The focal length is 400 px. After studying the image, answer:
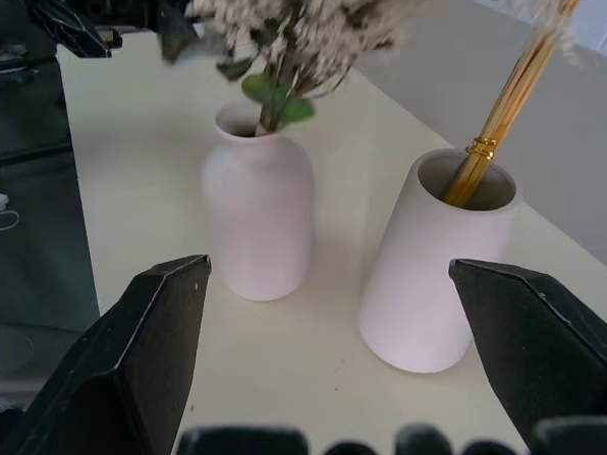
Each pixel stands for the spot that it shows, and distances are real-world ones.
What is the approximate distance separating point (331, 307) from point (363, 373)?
0.056 m

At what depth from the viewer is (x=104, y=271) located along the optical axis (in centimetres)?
33.2

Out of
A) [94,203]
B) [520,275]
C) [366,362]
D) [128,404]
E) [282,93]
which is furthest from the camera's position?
[94,203]

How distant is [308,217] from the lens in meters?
0.282

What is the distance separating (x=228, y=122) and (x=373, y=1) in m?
0.118

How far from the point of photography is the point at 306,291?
0.329m

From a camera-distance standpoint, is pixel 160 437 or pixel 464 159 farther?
pixel 464 159

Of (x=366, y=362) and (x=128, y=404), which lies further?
(x=366, y=362)

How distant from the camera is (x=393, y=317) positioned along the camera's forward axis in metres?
0.252

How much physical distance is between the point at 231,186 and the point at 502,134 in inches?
6.06

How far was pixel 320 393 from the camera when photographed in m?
0.274

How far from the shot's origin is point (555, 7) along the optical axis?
16.8 centimetres

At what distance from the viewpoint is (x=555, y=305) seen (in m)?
0.070

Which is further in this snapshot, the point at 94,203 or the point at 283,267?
the point at 94,203

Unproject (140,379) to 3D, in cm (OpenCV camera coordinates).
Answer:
(-2.5, 2.4, 6.2)

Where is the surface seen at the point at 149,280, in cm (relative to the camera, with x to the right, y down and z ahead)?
(-2.9, 1.0, 7.6)

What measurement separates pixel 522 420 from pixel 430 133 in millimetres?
466

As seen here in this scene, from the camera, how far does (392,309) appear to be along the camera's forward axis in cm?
25.0

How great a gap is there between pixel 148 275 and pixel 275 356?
0.229 meters

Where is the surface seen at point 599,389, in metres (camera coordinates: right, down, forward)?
(0.045, 0.025, 0.061)

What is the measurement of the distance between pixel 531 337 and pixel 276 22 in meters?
0.159

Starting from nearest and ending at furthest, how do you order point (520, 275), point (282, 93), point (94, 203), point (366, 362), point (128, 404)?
1. point (128, 404)
2. point (520, 275)
3. point (282, 93)
4. point (366, 362)
5. point (94, 203)

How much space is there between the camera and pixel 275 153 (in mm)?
239
